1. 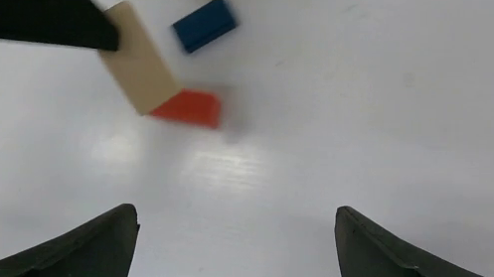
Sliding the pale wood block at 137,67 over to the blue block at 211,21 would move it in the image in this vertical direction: up.
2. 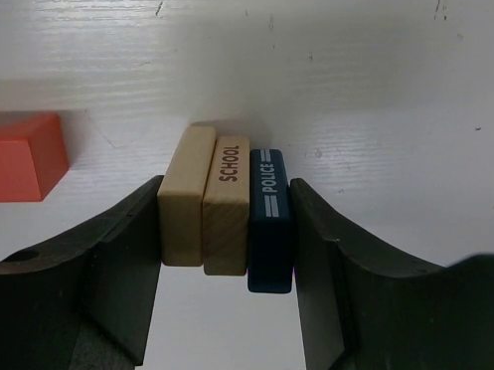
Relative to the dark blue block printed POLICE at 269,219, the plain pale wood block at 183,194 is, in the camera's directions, 27 millimetres left, 8 millimetres up and 0 millimetres forward.
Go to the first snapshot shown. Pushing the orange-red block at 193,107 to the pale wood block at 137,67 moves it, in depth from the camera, closer
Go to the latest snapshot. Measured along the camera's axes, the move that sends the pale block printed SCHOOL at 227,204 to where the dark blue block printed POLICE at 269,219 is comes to 13 millimetres right, 5 millimetres down and 0 millimetres back.
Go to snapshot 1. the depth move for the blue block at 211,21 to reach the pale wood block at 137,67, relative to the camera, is closer
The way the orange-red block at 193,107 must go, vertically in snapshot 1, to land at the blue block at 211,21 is up.
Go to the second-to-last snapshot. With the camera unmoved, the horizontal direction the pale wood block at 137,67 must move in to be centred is right.
